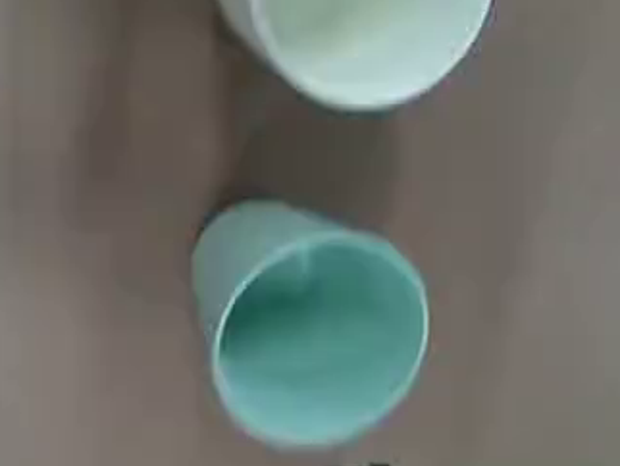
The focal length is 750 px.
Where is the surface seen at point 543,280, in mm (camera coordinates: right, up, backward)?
(114, -23, -384)

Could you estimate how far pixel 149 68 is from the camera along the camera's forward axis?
0.926 feet

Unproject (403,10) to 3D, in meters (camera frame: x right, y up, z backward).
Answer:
(0.031, 0.076, -0.264)

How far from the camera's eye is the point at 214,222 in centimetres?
30.5

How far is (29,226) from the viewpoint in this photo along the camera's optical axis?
0.28 m

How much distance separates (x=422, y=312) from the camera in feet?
0.84

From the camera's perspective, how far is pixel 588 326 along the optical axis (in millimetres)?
404

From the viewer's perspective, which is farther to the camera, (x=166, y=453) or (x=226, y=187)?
(x=166, y=453)

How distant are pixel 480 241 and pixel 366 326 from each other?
0.10 metres

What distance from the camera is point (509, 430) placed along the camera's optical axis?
1.335 feet

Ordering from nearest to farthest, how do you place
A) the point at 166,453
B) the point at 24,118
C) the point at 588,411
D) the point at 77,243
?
1. the point at 24,118
2. the point at 77,243
3. the point at 166,453
4. the point at 588,411

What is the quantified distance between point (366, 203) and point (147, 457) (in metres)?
0.15

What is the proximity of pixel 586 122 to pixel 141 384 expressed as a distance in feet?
0.78

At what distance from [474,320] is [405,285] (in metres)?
0.13

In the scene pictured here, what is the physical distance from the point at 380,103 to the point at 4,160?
14.3 centimetres

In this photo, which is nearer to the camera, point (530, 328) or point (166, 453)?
point (166, 453)

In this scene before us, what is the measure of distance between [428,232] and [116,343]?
0.15m

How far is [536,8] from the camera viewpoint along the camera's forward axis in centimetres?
33.6

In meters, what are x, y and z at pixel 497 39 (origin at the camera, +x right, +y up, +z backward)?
(0.079, 0.083, -0.334)

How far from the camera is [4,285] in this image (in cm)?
28.5

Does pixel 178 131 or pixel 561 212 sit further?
pixel 561 212

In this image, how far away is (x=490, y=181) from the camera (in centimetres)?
35.5

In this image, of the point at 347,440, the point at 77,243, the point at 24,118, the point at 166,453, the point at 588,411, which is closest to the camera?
the point at 24,118
